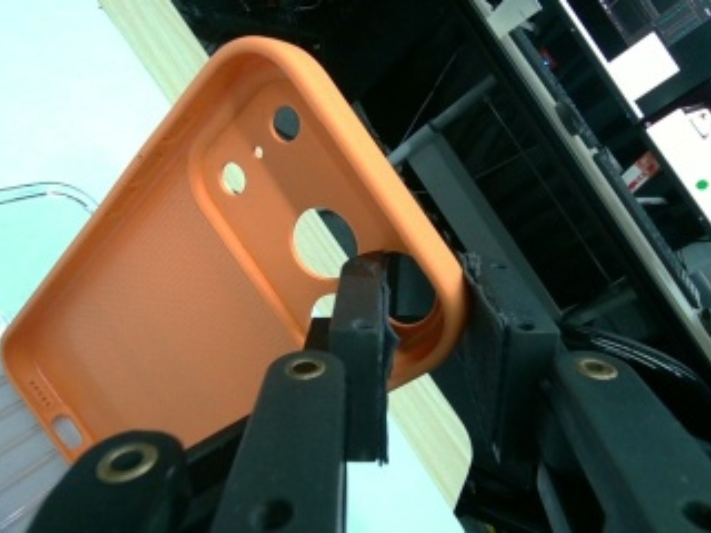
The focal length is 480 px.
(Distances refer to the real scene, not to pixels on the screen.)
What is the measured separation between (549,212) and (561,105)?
0.602 m

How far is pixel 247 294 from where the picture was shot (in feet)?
0.355

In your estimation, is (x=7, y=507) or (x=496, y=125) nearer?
(x=7, y=507)

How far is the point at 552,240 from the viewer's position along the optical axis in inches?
64.38

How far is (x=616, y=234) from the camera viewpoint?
33.26 inches

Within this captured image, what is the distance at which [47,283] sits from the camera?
132 mm

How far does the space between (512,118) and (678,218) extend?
575 millimetres

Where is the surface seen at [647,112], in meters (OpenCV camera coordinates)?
(0.767, -0.405, 1.215)

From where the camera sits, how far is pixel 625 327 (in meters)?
1.437

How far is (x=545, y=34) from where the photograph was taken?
1.332m

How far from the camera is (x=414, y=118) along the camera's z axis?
66.13 inches

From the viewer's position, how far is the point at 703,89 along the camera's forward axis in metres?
1.148

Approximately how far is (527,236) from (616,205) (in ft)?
2.246

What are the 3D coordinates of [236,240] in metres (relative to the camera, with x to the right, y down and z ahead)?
(-0.025, -0.005, 0.105)

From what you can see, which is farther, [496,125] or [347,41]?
[347,41]

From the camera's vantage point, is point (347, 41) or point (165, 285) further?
point (347, 41)

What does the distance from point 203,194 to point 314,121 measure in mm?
33

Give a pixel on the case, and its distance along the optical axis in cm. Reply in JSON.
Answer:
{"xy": [189, 276], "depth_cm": 11.6}
